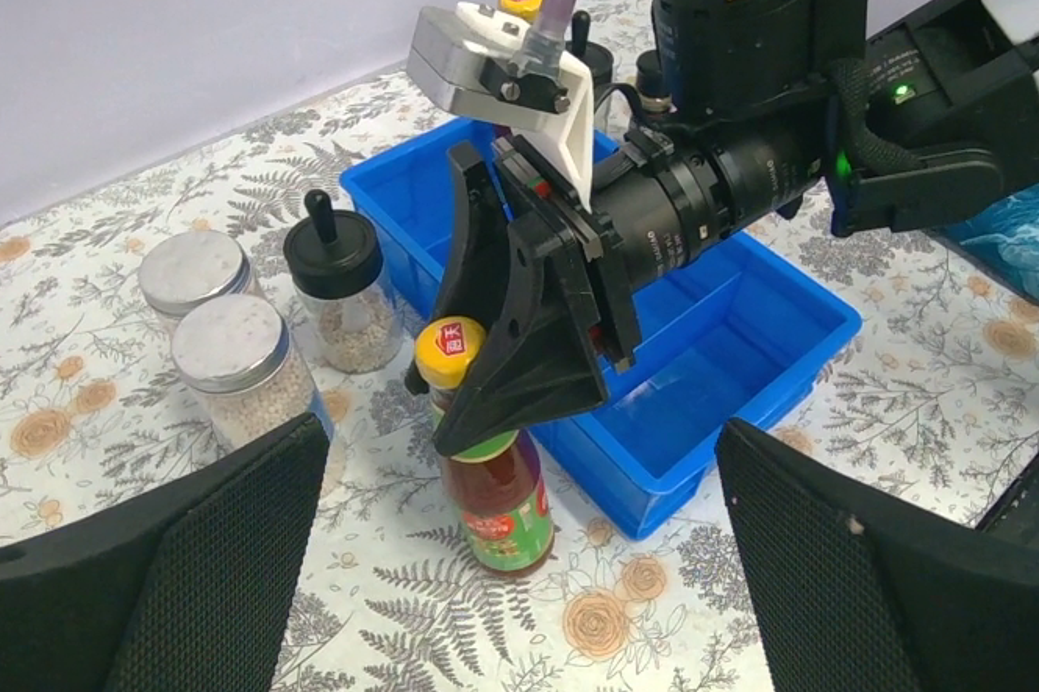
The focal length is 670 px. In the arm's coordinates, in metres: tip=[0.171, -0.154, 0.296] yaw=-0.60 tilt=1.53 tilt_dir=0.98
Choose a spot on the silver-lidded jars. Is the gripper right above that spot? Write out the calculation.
Silver-lidded jars: at (219, 338)
Where the gripper would land: (534, 688)
Error right in the image: about -0.159 m
Error up in the image: about 0.132 m
Image right, in the arm's axes = (cos(yaw), sin(yaw)) = (cos(-0.60), sin(-0.60)) = (0.825, -0.565)
Image up, in the arm's axes = (-sin(yaw), cos(yaw)) = (0.565, 0.825)
Move = error right * image right + error up * image up = -0.159 * (0.825, -0.565) + 0.132 * (0.565, 0.825) = (-0.057, 0.199) m
Target = tip + move = (0.171, -0.154) + (-0.057, 0.199) = (0.114, 0.045) m
Length of the move = sqrt((-0.057)^2 + 0.199^2) = 0.207 m
Lined up (within 0.02 m)? 0.207 >= 0.02, so no
